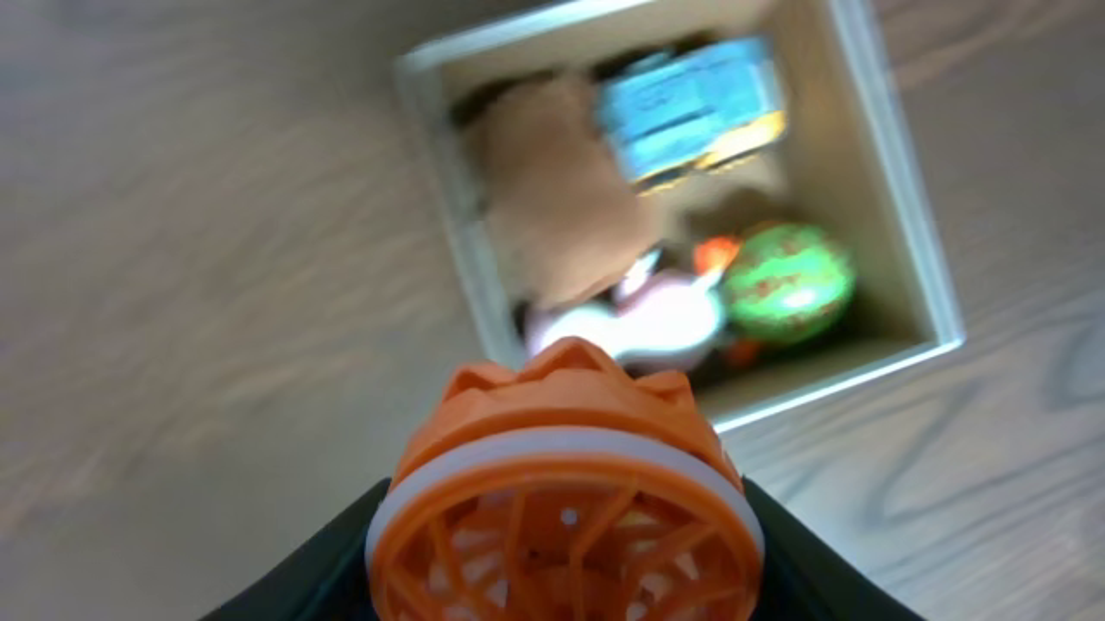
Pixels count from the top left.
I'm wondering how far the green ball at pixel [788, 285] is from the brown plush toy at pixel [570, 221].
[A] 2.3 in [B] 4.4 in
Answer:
B
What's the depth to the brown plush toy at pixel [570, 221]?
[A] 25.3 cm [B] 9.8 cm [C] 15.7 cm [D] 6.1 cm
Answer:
A
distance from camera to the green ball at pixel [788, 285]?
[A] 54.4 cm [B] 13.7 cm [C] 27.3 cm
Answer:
C
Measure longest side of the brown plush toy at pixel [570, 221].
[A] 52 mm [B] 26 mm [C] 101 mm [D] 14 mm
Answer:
C
